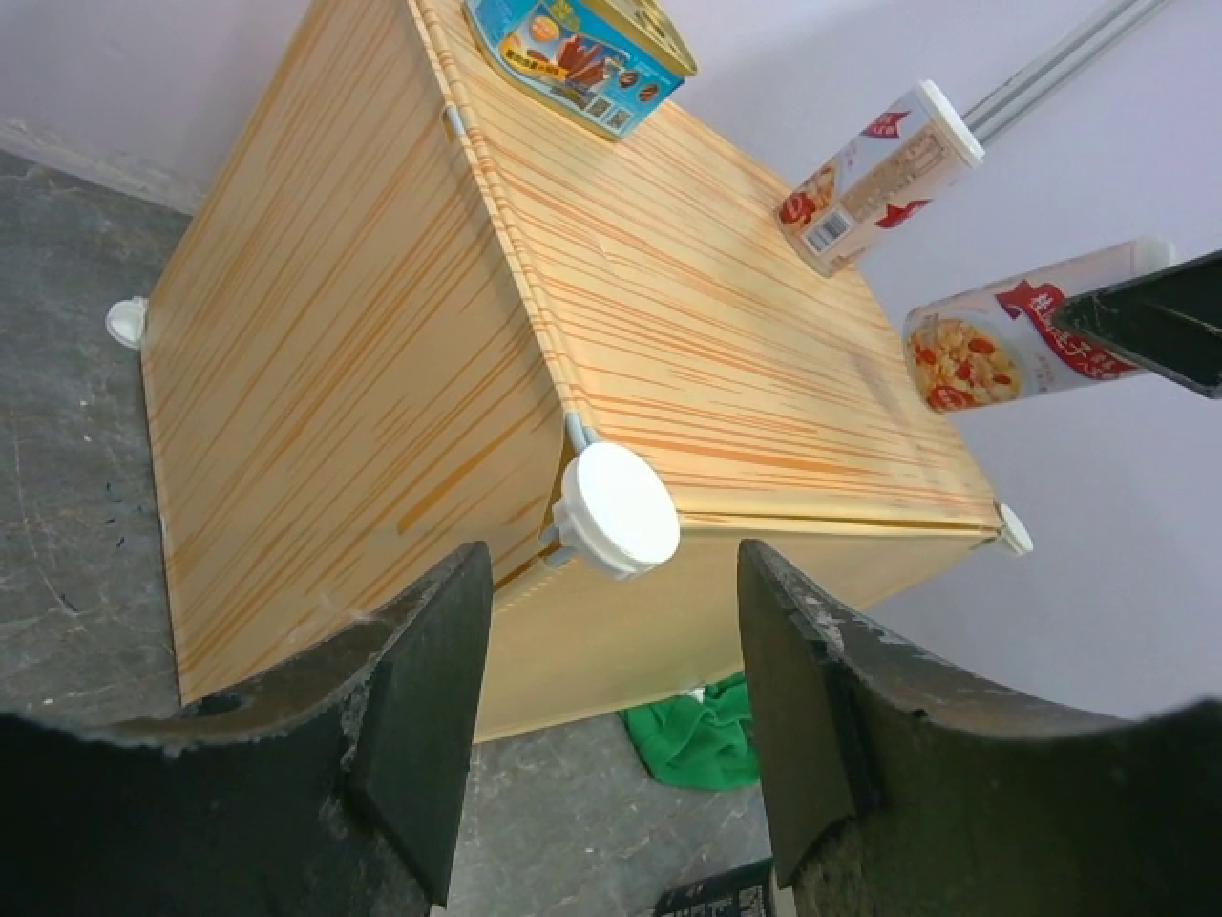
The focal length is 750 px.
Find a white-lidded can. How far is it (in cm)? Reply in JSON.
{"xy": [919, 144], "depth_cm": 45.6}
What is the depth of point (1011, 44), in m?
0.769
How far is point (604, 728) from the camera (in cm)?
58.3
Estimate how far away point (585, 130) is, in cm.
34.9
